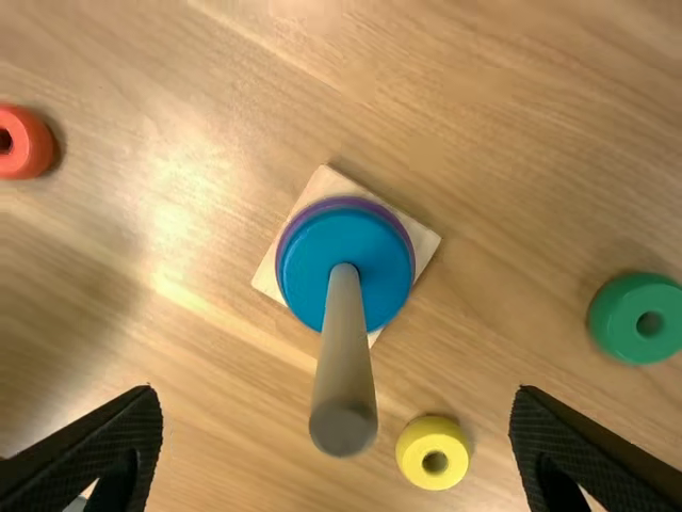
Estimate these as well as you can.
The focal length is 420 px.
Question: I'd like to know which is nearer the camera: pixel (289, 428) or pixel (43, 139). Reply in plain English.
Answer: From the camera's viewpoint, the closer of pixel (289, 428) and pixel (43, 139) is pixel (43, 139).

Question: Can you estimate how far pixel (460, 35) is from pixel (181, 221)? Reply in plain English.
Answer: Straight-line distance, pixel (181, 221) to pixel (460, 35): 20.0 cm.

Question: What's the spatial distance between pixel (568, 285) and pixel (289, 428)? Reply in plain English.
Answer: The real-world distance between pixel (568, 285) and pixel (289, 428) is approximately 20.9 cm.

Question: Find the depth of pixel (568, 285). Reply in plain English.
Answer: From where the picture was taken, pixel (568, 285) is about 26.2 cm away.

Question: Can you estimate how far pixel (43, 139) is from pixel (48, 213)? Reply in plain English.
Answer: Pixel (43, 139) lies at a distance from pixel (48, 213) of about 4.8 cm.

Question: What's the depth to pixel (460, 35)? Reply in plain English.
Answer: The distance from the camera to pixel (460, 35) comes out to 23.4 cm.

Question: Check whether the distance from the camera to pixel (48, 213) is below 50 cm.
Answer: Yes

